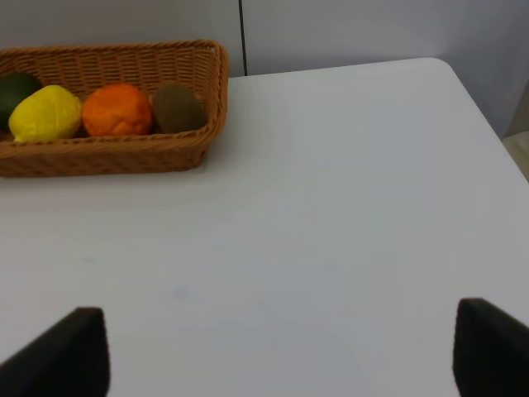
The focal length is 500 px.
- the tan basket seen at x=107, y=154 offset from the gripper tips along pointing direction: 391 mm
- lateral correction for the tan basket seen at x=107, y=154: Left
